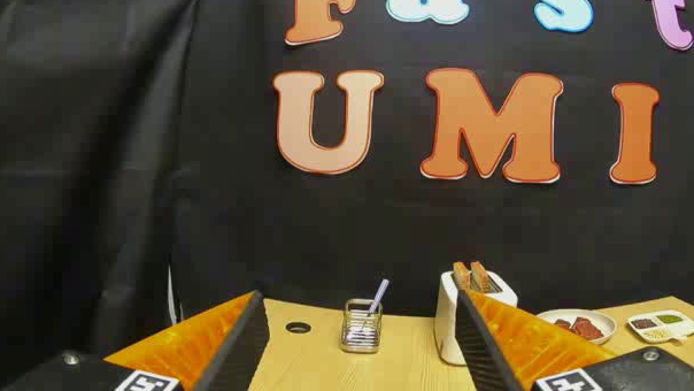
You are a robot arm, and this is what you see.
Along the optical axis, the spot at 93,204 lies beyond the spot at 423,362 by 12.5 centimeters.
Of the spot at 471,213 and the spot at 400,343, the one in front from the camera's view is the spot at 400,343.
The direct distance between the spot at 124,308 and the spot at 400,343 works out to 67.0 centimeters.
